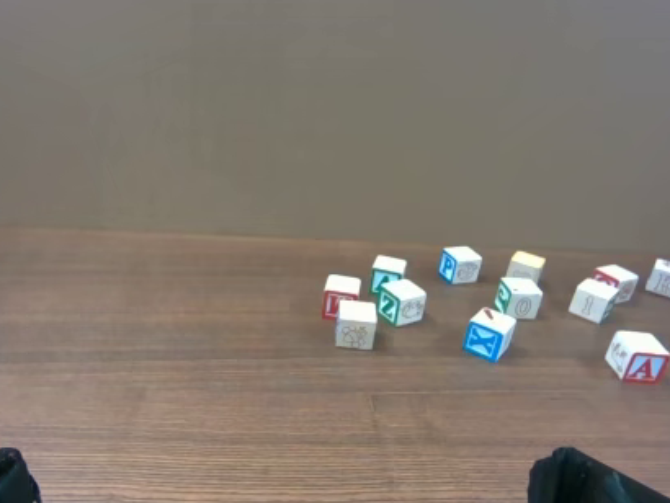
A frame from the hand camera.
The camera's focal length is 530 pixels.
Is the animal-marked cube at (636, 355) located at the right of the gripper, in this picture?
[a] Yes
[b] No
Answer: [a] Yes
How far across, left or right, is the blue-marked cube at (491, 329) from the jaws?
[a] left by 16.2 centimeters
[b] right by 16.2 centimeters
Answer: [b] right by 16.2 centimeters
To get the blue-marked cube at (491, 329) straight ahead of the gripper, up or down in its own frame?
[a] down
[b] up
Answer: [a] down
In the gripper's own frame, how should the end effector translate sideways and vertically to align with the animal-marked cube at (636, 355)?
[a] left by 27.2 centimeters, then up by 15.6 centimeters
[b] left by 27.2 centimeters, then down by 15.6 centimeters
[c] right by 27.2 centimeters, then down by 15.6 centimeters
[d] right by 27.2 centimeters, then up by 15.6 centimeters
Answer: [c] right by 27.2 centimeters, then down by 15.6 centimeters
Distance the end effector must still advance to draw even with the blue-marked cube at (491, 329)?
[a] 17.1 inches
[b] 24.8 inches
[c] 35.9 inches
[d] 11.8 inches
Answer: [d] 11.8 inches
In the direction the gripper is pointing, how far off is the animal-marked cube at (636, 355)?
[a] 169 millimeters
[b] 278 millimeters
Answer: [b] 278 millimeters
